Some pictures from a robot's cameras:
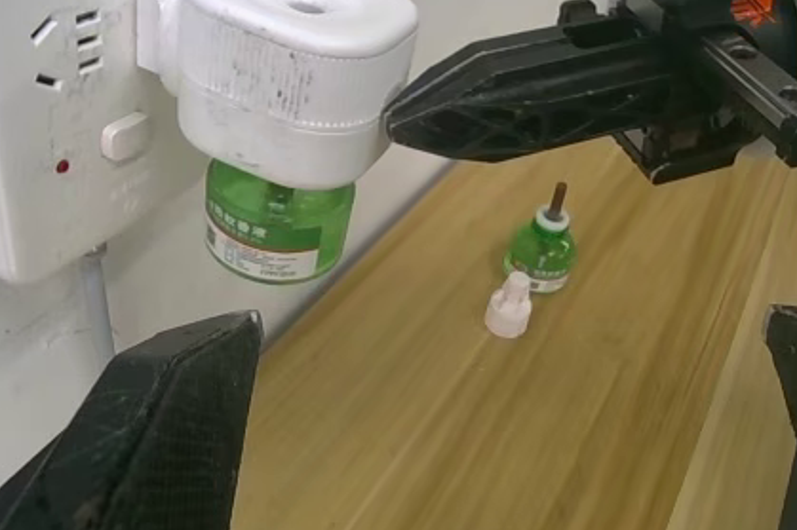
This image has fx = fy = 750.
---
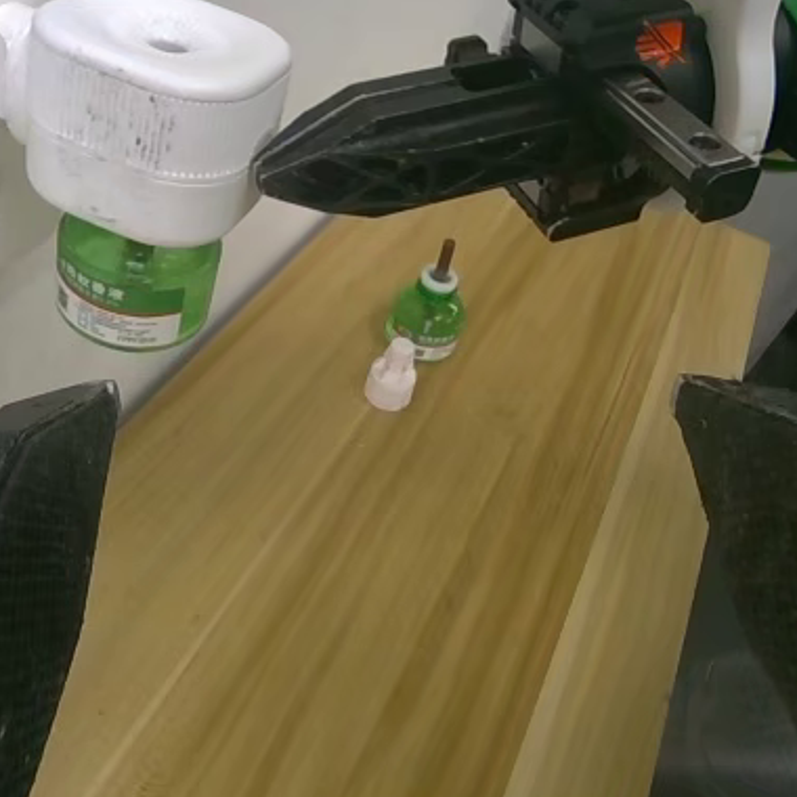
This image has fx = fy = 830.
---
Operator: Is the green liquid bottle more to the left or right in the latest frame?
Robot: Left
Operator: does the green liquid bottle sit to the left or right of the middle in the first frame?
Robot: Left
